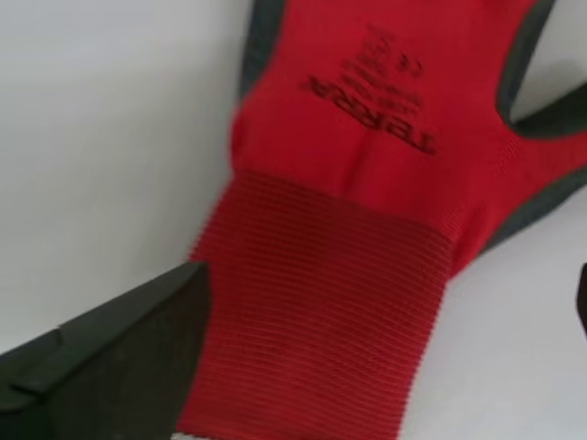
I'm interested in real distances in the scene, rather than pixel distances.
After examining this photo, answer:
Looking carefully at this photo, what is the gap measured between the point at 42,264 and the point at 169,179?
0.04 m

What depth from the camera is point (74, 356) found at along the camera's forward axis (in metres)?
0.07

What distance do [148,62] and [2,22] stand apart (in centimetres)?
4.0

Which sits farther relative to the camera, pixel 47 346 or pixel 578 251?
pixel 578 251

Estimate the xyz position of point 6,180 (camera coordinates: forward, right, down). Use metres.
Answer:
(0.145, -0.074, -0.010)

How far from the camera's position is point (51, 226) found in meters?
0.14

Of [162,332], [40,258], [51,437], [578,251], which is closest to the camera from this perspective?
[51,437]

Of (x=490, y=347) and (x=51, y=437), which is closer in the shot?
(x=51, y=437)

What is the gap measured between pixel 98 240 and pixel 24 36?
6.1cm

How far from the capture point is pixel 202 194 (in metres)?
0.15

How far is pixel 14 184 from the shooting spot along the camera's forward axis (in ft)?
0.48

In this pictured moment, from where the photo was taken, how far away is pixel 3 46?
151 mm

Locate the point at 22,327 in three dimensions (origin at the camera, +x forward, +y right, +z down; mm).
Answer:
(139, -66, 26)

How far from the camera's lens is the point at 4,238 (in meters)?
0.14

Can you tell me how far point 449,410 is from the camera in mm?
156

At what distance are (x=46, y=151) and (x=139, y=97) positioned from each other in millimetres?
29

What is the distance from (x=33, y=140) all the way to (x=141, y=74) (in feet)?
0.11

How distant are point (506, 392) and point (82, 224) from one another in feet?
0.42

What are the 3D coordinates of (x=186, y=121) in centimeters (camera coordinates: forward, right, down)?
(15.8, -3.1, -2.9)

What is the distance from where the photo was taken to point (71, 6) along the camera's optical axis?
0.16 metres

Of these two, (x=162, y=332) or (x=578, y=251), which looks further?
(x=578, y=251)

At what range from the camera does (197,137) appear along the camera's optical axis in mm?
157

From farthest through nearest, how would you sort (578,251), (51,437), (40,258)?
(578,251) > (40,258) > (51,437)
